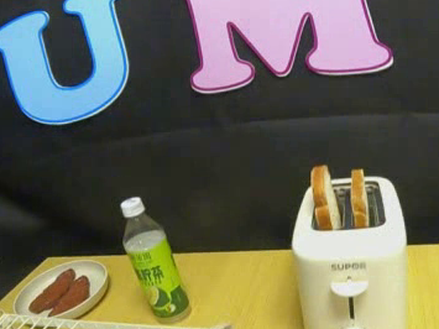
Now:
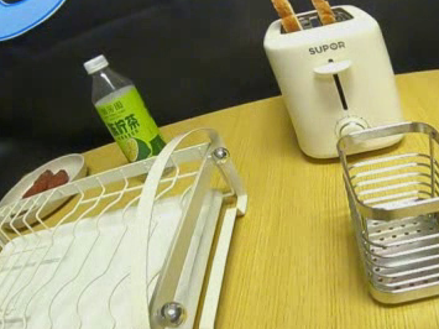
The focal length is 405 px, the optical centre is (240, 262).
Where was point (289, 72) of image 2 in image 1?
[309, 278]
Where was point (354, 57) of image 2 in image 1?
[371, 277]
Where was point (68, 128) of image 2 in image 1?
[98, 224]
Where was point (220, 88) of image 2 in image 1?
[247, 224]
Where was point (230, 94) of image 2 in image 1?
[255, 234]
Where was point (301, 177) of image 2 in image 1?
out of view
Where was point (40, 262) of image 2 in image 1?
out of view
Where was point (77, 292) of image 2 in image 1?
out of view
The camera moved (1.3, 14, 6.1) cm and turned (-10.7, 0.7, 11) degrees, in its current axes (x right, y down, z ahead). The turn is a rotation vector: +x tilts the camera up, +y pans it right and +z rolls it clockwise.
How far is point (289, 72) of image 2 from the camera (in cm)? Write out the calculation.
In image 1: (309, 278)
Lens distortion: too large to triangulate
Depth by eye ≈ 35.2 cm
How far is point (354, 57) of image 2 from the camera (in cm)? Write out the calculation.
In image 1: (371, 277)
Lens distortion: too large to triangulate
Depth by eye ≈ 32.4 cm
